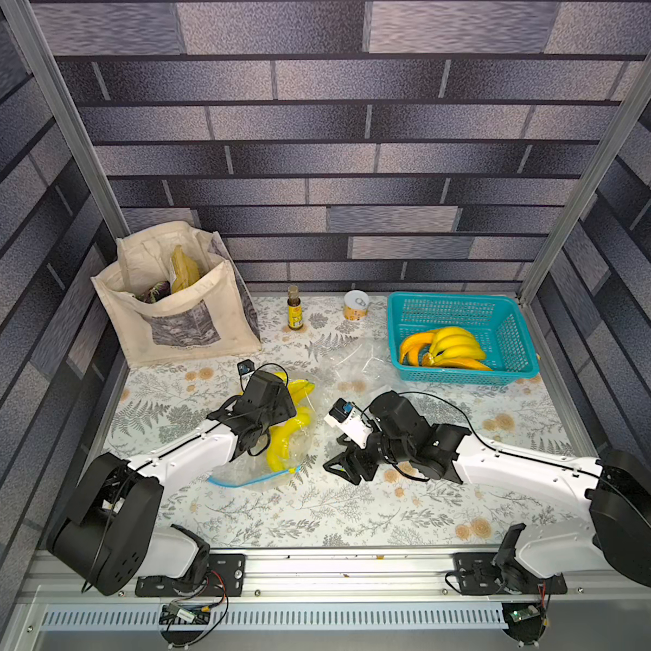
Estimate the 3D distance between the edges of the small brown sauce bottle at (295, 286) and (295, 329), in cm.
14.0
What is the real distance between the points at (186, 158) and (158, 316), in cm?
38.5
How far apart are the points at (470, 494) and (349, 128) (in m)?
0.86
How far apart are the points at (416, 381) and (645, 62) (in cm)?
80.6
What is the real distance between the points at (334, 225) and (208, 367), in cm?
52.2
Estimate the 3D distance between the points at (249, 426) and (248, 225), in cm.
62.6
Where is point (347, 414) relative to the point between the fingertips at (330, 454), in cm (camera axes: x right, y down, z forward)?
2.8, -10.1, -8.7
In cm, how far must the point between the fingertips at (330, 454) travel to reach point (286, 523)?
17.5
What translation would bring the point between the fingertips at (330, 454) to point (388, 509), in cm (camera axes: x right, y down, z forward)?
12.4, 12.8, 3.6
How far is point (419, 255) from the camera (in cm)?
116.5
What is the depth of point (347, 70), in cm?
80.6
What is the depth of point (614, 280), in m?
0.90
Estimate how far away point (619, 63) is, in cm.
79.4
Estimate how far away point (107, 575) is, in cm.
41.6
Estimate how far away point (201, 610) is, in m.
0.73
